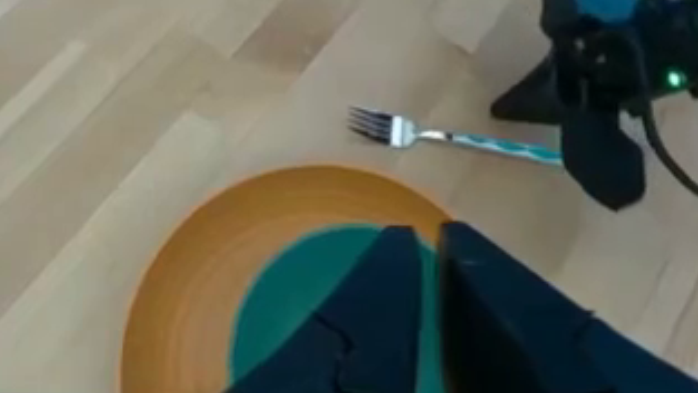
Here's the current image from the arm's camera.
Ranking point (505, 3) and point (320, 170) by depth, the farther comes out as point (505, 3).
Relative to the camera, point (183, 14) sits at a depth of 0.530m.
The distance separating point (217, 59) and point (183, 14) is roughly 0.044m.
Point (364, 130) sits 0.536m from the camera.
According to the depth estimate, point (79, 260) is 0.462m from the camera.
